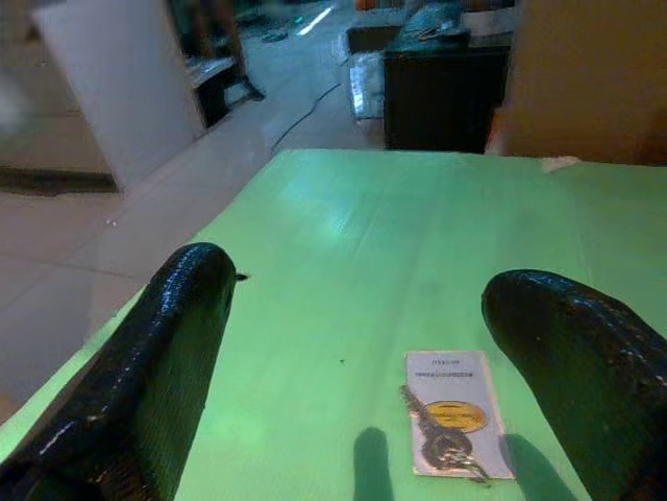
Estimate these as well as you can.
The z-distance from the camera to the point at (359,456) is 8.5 inches.
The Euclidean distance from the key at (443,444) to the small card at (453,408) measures 0.9 inches.
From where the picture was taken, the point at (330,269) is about 13.6 inches away.
